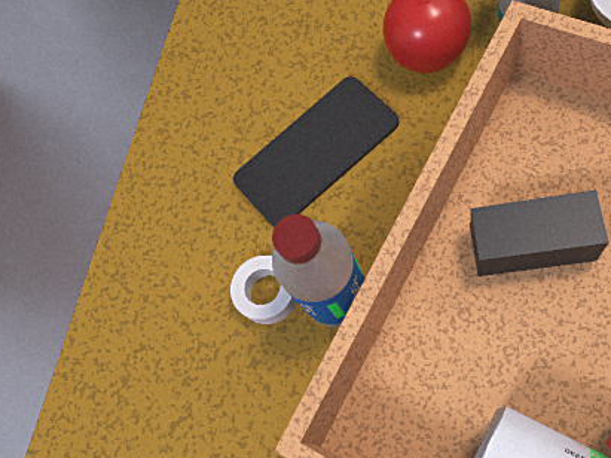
[request] How far from the camera would you say the point at (x=104, y=14) is? (Unit: millimeters) No need to be exact. Leave out the unit.
[reply] 1700
[request] Compute the depth of the point at (x=573, y=252) in camera coordinates. (Unit: millimeters) No need to be exact. Leave out the unit.
[reply] 475
[request] Depth of the point at (x=527, y=81) from the viewer? (Unit: millimeters) No need to be exact. Leave out the unit.
[reply] 571
[request] What distance separates the bottle at (x=315, y=268) from the camera? (Unit: millimeters) No need to be exact. Leave out the unit.
[reply] 422
